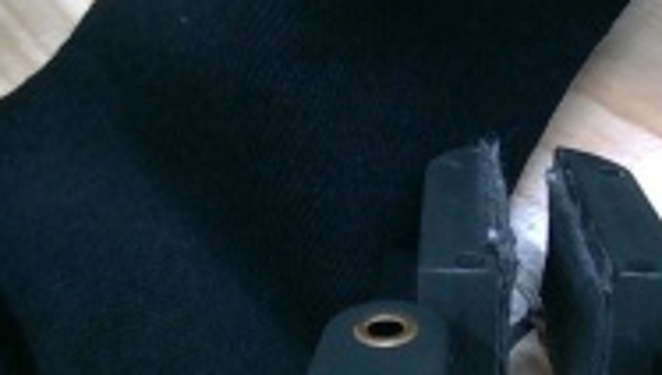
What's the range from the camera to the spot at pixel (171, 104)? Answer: roughly 4.5 inches
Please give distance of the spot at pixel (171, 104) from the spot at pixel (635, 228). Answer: roughly 2.7 inches
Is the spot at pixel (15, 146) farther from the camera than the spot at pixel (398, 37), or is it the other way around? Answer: the spot at pixel (15, 146)
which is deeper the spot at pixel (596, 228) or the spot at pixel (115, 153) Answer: the spot at pixel (115, 153)
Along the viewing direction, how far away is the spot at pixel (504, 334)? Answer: roughly 2.8 inches
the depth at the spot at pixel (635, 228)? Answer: roughly 2.9 inches
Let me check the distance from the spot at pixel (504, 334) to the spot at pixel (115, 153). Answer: roughly 2.6 inches
